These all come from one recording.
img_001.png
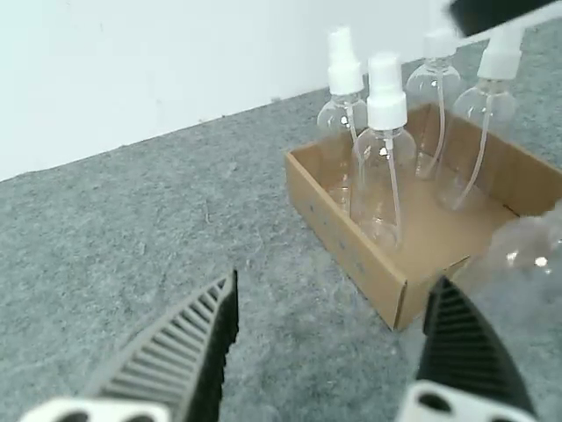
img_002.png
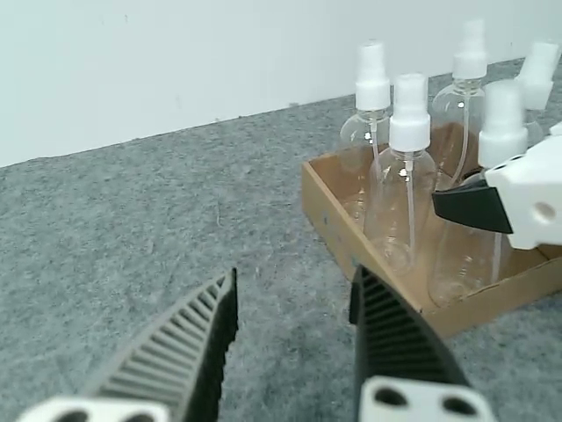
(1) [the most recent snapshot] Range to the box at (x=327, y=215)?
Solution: Roughly 271 mm.
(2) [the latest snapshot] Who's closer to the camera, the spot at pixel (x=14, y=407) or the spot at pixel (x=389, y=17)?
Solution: The spot at pixel (x=14, y=407).
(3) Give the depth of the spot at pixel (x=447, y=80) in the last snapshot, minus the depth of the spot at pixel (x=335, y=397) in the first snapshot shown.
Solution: 267 mm.
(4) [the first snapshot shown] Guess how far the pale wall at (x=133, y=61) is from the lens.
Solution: Roughly 390 mm.
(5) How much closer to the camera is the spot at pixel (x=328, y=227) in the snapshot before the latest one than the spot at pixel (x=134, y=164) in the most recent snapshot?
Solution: 112 mm.
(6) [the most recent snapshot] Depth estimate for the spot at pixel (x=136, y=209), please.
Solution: Roughly 325 mm.
